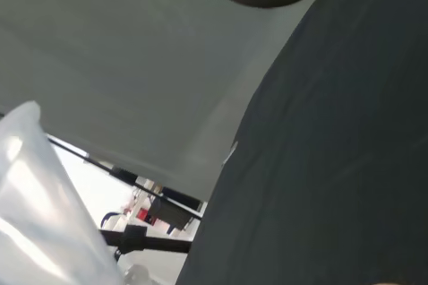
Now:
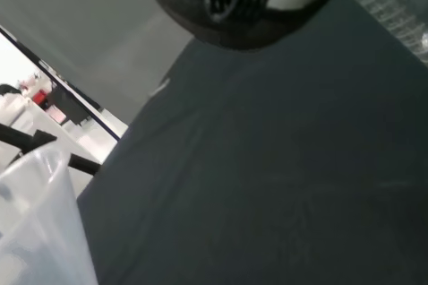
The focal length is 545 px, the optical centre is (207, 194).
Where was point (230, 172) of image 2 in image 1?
[302, 186]
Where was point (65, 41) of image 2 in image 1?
[144, 149]
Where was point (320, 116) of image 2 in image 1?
[374, 93]
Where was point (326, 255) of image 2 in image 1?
[413, 213]
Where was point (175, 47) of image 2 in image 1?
hidden
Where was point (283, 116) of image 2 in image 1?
[340, 113]
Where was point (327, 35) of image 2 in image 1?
[365, 26]
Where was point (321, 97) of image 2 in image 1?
[371, 77]
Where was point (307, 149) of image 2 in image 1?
[370, 127]
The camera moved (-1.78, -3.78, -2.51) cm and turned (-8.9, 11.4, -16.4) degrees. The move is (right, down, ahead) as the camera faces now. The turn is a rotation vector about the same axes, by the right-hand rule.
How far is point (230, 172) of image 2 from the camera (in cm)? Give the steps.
Same point in image 1: (302, 186)
Lens distortion: small
Corrected for the turn = (302, 186) rotated by (8.9, -11.4, 16.4) degrees = (205, 114)
Shift in y = 114 − 172 = -58 px
Pixels from centre = 114 − 194 = -80 px
Depth = (focal length × move down − pixels from centre × move ahead) / shift = (545 × (-3.78) − (-80) × (-2.51)) / (-58) = (-2060.1 − 200.8) / (-58) = -2260.9 / (-58) = 39.0 cm
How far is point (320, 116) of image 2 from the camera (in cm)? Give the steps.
Same point in image 1: (374, 93)
Lens distortion: small
Corrected for the turn = (374, 93) rotated by (8.9, -11.4, 16.4) degrees = (299, 46)
Shift in y = 46 − 116 = -70 px
Pixels from centre = 46 − 194 = -148 px
Depth = (focal length × move down − pixels from centre × move ahead) / shift = (545 × (-3.78) − (-148) × (-2.51)) / (-70) = (-2060.1 − 371.48) / (-70) = -2431.58 / (-70) = 34.7 cm
